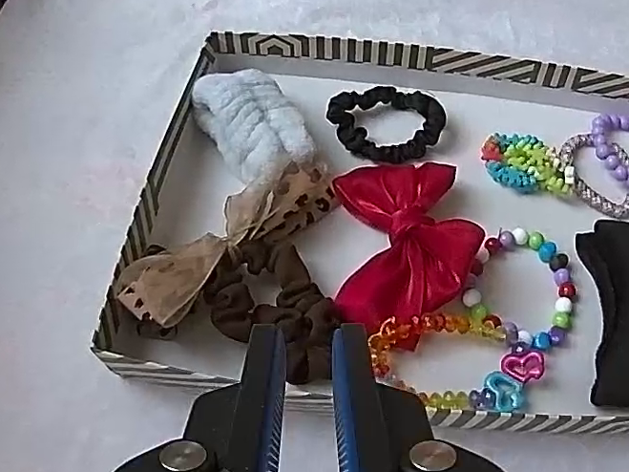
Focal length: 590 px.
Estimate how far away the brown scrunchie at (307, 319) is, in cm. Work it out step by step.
Actual span ~ 7.7 cm
Opposite edges: (230, 251), (318, 380)
Apparent span = sqrt((318 - 230)**2 + (380 - 251)**2) = 156 px
Distance from the camera = focal length * actual span / apparent span = 590 * 7.7 / 156 = 29.1 cm
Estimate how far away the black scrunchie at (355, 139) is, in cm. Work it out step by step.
Actual span ~ 7.1 cm
Opposite edges: (327, 113), (440, 135)
Apparent span = sqrt((440 - 327)**2 + (135 - 113)**2) = 115 px
Distance from the camera = focal length * actual span / apparent span = 590 * 7.1 / 115 = 36.4 cm
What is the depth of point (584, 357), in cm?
27.7
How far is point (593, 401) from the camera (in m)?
0.252
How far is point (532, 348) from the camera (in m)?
0.279
